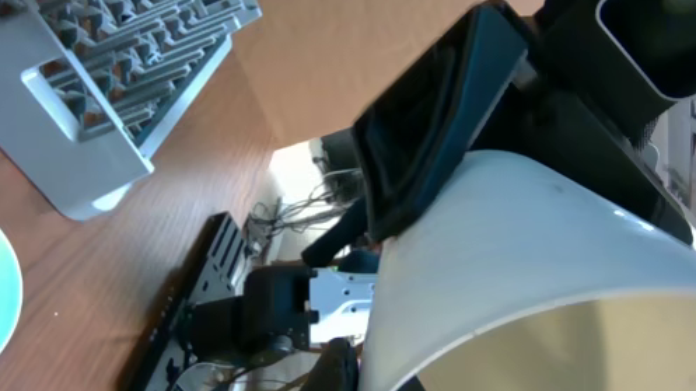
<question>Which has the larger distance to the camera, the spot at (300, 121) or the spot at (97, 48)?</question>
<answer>the spot at (300, 121)</answer>
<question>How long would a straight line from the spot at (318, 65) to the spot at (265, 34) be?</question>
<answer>0.115m</answer>
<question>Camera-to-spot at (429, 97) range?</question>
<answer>0.136m</answer>
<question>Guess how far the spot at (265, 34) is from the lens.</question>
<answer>0.866m</answer>
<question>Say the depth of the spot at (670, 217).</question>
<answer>0.143m</answer>
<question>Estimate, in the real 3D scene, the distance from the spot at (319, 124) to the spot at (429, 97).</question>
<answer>0.841m</answer>
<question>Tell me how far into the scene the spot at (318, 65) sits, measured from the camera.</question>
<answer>0.895m</answer>
